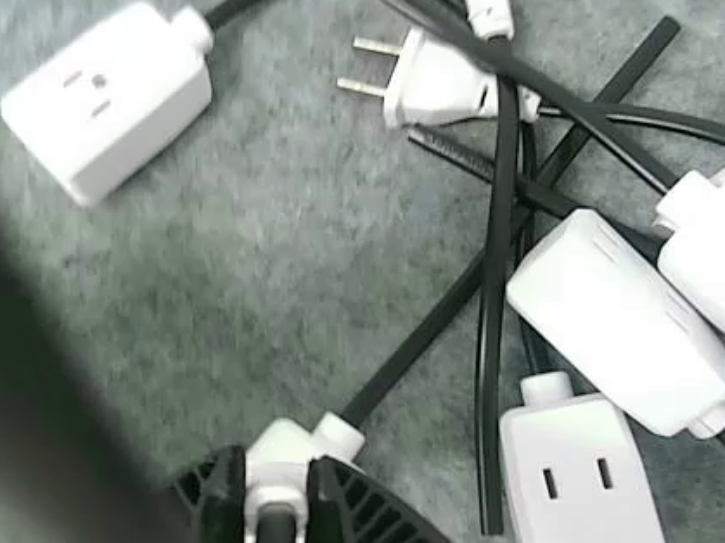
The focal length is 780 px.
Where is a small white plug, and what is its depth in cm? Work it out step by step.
Pixel: (589, 294)
Opposite edges: (589, 378), (675, 292)
Apparent span = sqrt((675 - 589)**2 + (378 - 292)**2) = 122 px
Actual span ~ 2.6 cm
Distance from the camera = focal length * actual span / apparent span = 780 * 2.6 / 122 = 16.6 cm
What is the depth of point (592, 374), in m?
0.171
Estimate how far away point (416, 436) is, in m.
0.197
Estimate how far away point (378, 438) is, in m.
0.198
